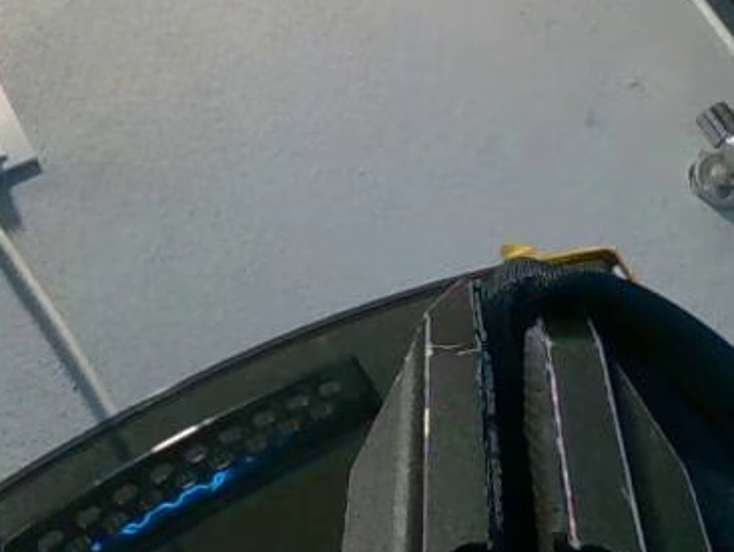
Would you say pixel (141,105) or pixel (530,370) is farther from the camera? pixel (141,105)
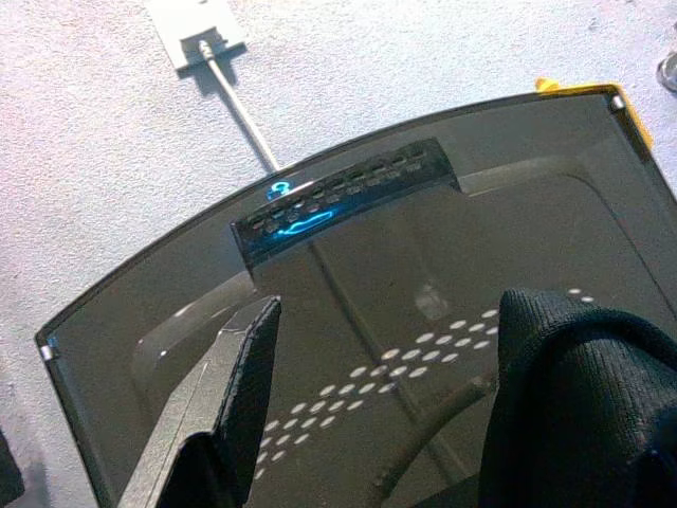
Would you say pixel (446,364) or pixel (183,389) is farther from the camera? pixel (446,364)
